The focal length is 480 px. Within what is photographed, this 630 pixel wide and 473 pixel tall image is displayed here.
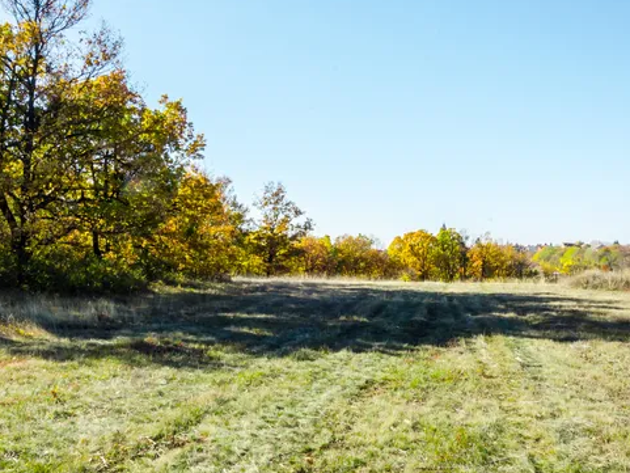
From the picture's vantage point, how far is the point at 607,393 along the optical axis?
7.55 meters

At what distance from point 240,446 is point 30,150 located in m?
17.2

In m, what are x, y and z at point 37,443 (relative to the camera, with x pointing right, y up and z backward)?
(-3.15, -2.35, -5.30)

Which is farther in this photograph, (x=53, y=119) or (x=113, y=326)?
(x=53, y=119)

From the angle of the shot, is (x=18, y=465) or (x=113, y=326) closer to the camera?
(x=18, y=465)

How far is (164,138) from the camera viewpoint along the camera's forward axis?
70.0 feet

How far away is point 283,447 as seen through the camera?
551 centimetres

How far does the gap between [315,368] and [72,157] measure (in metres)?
15.0

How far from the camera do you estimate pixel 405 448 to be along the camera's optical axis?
18.3 ft

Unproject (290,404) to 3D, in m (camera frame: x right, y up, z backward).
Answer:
(-0.38, -2.45, -7.02)

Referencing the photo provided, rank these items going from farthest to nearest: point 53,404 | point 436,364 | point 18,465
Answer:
point 436,364
point 53,404
point 18,465

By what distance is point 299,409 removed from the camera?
6790mm

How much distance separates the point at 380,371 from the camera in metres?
8.91

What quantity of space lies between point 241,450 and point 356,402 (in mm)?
2255

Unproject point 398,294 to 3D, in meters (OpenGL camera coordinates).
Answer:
(4.25, -2.94, -24.79)

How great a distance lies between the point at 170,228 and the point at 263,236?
32.8 meters

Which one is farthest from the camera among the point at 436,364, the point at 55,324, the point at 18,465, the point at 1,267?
the point at 1,267

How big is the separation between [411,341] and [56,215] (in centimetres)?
1516

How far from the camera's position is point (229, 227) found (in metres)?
32.1

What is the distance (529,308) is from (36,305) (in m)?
17.2

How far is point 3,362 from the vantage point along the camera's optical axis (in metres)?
8.62

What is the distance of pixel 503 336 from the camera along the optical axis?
12.6 metres

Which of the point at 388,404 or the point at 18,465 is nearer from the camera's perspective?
the point at 18,465
